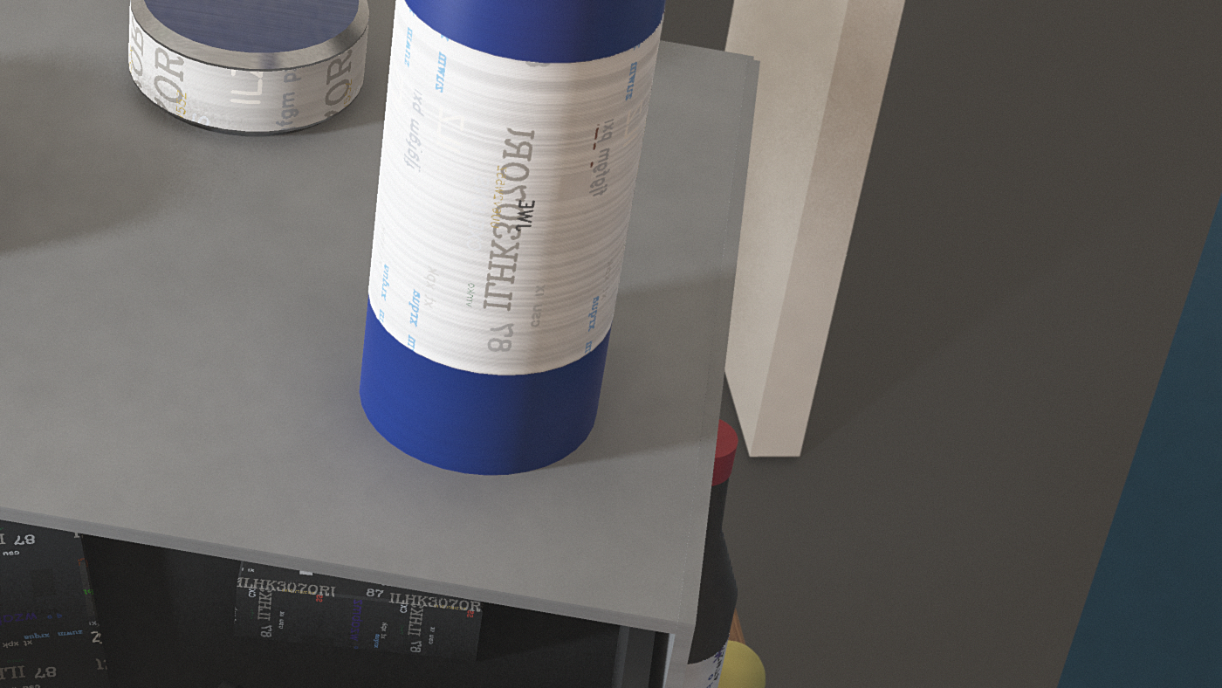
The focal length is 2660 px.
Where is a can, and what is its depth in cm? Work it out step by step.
Position in the image: (249, 61)
Endpoints: (129, 68), (364, 68)
Size in the image = 364 - 129 = 235 px
Real size ≈ 8.3 cm
Distance = focal length * real size / size in the image = 2660 * 8.3 / 235 = 93.9 cm
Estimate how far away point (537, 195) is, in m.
0.754
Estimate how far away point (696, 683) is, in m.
1.264
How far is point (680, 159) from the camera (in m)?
0.969
